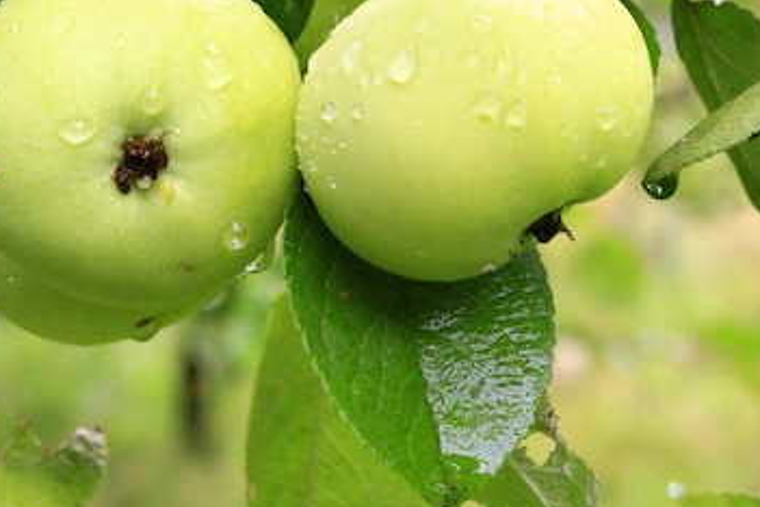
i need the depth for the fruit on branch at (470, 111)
36.3 cm or so.
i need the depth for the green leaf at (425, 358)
39.0 cm or so.
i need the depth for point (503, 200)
36.8 cm or so.
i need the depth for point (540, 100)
36.5 cm or so.
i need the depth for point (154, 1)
38.4 cm or so.
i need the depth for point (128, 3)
38.4 cm or so.
